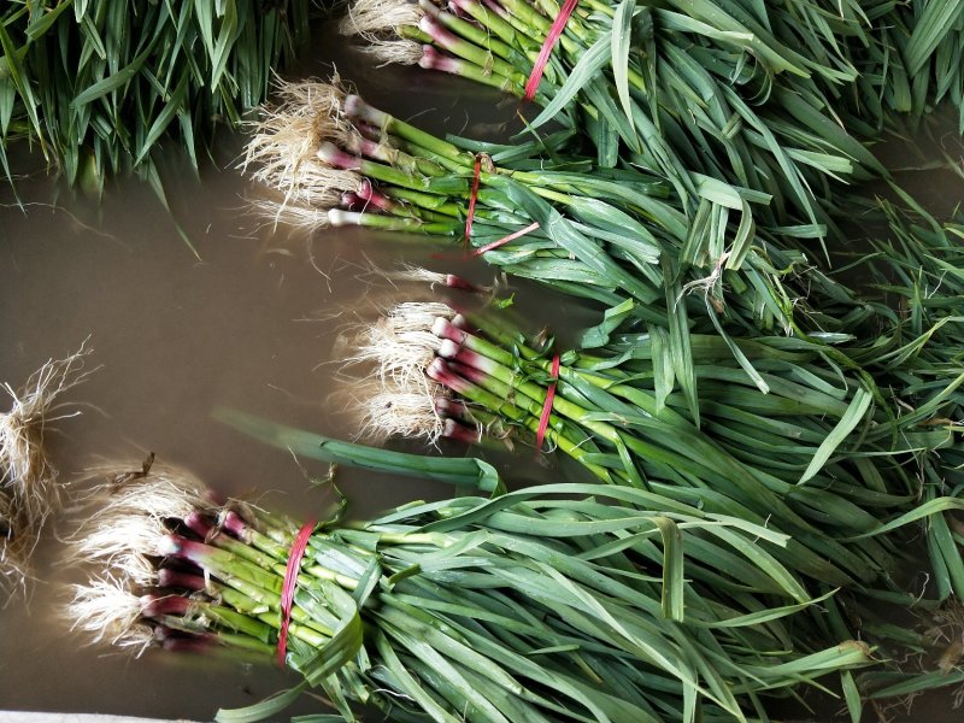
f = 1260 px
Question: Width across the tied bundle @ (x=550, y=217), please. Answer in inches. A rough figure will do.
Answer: About 4 in.

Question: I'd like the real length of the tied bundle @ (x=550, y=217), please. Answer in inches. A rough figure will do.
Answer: About 17 in.

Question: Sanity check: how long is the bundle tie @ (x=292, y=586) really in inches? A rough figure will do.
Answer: About 4 in.

